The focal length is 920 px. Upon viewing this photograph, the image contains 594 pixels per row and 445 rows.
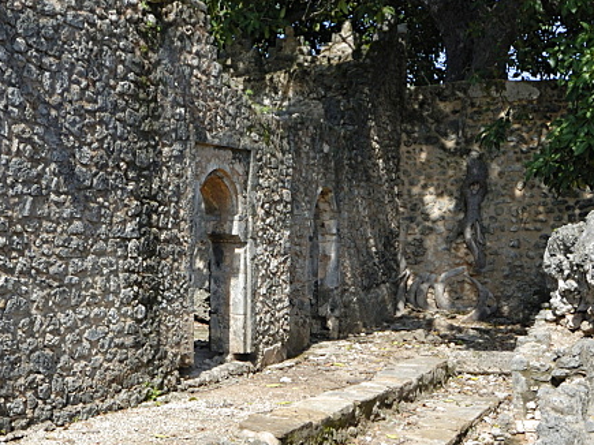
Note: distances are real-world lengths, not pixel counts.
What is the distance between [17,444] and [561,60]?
865 centimetres

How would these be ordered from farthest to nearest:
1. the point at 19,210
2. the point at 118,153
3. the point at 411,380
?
the point at 411,380 → the point at 118,153 → the point at 19,210

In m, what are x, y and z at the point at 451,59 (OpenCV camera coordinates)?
(2.96, -3.17, 18.22)

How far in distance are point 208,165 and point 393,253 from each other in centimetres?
750

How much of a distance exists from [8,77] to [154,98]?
2154 mm

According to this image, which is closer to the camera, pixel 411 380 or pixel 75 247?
pixel 75 247

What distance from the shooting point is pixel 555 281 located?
1180 cm

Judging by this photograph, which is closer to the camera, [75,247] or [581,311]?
[75,247]

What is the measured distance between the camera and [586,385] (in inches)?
351

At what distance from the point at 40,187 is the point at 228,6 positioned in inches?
277

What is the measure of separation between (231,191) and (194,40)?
1868 millimetres

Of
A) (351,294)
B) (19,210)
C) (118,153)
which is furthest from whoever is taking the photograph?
(351,294)

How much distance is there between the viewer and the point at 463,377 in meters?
11.9

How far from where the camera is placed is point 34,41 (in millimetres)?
7346

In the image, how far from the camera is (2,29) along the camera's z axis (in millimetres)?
6987

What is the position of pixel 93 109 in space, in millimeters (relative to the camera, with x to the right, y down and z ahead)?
(-1815, -1005, 8086)

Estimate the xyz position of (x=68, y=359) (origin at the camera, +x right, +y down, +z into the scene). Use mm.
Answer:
(-1936, 1164, 7674)

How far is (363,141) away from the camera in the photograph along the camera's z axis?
52.2 ft

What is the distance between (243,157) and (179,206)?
1.68 metres

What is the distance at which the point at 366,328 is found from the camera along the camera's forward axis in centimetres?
1553

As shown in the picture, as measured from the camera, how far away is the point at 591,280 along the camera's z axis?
35.2 feet

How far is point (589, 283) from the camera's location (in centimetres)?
1080
